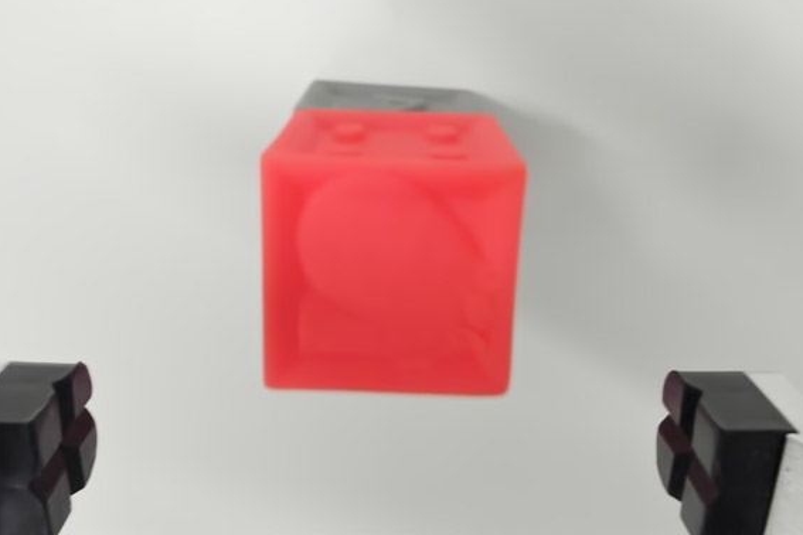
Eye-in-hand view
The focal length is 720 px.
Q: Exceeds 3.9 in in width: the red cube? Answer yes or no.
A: No.
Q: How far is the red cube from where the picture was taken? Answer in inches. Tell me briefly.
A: 5.9 in from the camera.
